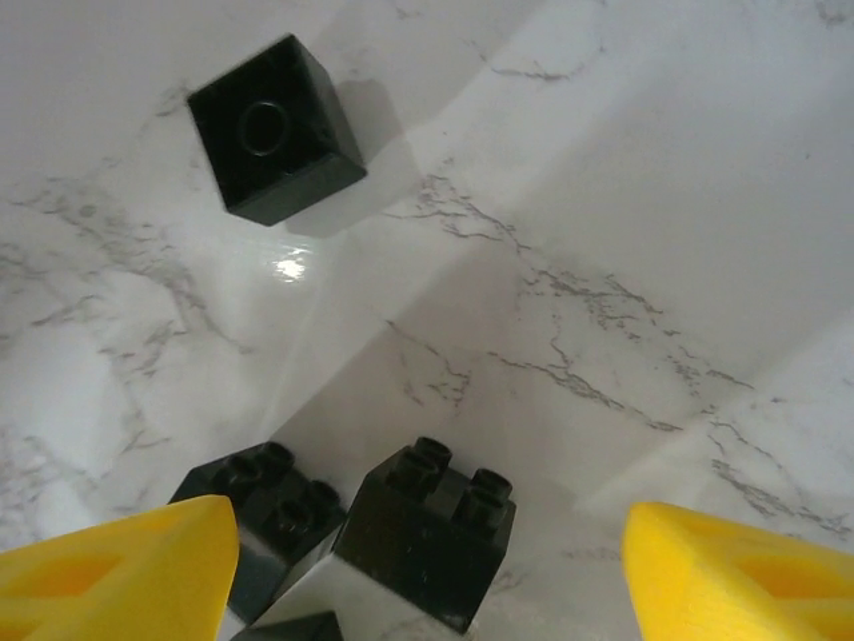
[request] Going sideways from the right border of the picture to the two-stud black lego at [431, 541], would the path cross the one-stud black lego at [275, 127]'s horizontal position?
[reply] no
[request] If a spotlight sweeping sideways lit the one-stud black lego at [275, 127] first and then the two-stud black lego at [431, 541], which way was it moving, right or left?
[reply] right
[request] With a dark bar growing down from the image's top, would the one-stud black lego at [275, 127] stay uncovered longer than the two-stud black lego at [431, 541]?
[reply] no
